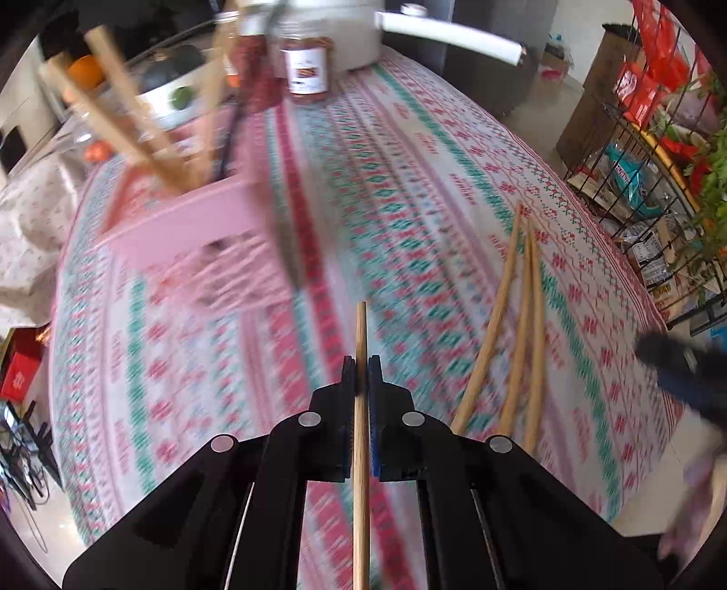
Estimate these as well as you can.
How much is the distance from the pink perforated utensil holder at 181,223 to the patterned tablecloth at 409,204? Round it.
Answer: 16 cm.
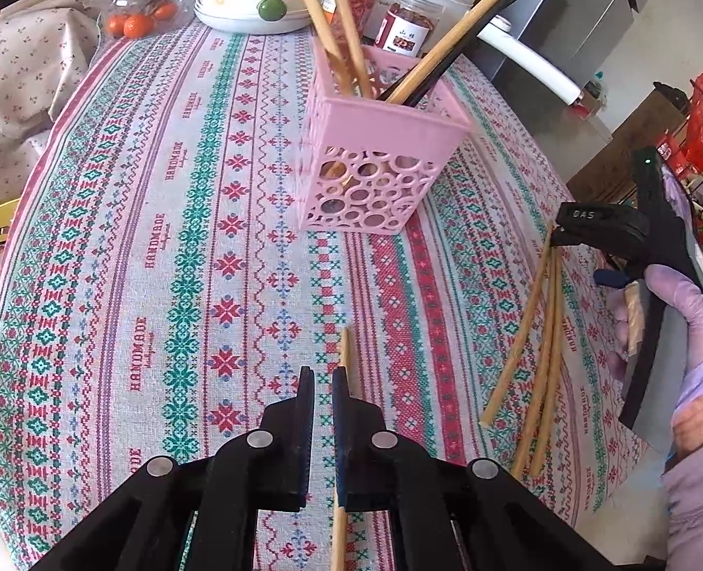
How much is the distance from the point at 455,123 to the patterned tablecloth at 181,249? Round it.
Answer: 17 cm.
